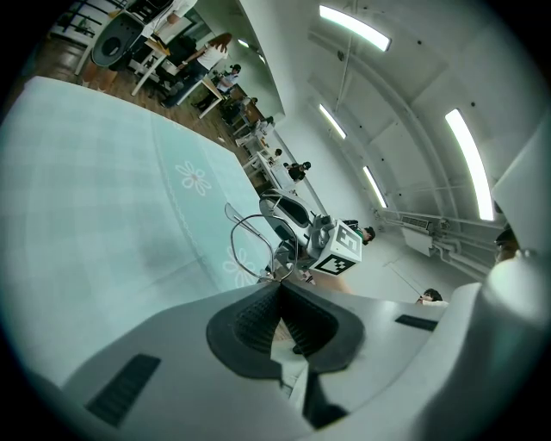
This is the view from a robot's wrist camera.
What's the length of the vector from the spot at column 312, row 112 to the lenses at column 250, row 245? 16.6 feet.
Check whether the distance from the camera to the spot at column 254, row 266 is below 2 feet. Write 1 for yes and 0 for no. 1
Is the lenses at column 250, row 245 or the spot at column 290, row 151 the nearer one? The lenses at column 250, row 245.
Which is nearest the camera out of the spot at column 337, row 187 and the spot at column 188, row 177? The spot at column 188, row 177.
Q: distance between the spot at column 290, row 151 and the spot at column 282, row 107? 5.1 feet.
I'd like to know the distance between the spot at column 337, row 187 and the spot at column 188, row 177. 13.4 feet.
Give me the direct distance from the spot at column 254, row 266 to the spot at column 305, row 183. 12.4 feet.
